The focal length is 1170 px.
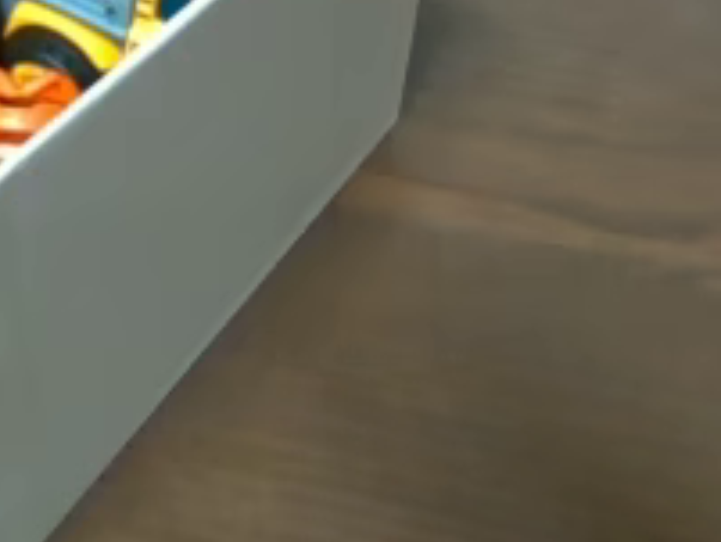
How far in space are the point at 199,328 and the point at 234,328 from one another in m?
0.018

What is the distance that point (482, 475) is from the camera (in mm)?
269

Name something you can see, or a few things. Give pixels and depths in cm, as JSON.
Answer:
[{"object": "container", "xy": [102, 271], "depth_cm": 21.3}]

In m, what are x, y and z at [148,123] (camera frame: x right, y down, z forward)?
(-0.038, -0.026, 0.205)

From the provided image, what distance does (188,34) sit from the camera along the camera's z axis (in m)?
0.205

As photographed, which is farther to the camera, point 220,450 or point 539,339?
point 539,339

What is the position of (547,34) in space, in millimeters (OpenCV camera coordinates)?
(60, -77, 390)

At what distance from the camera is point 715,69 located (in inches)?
15.24

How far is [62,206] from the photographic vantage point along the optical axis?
191 millimetres

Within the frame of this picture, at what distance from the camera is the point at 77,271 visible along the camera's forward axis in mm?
204

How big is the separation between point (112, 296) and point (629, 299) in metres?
0.149

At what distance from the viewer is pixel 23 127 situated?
25.4 centimetres

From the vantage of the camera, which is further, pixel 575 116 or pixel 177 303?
pixel 575 116

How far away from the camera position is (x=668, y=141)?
360 mm

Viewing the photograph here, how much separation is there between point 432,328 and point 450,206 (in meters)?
0.046

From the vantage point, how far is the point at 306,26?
0.253m

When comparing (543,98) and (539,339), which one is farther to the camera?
(543,98)

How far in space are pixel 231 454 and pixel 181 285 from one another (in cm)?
4.2
